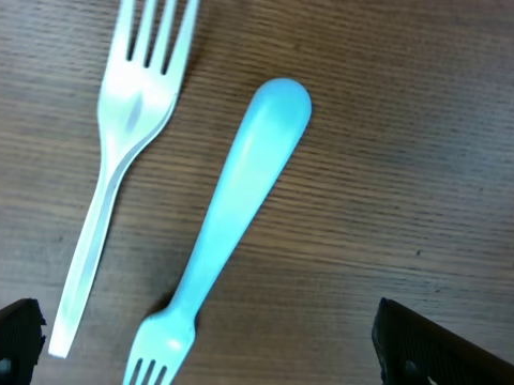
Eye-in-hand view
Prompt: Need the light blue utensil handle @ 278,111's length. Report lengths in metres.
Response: roughly 0.106 m

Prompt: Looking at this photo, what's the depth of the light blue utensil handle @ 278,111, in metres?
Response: roughly 0.127 m

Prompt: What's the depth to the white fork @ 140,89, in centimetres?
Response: roughly 13.0 cm

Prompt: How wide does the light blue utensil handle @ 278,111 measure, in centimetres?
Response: roughly 1.9 cm

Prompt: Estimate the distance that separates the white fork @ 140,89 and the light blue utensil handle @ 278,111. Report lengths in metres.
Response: roughly 0.052 m

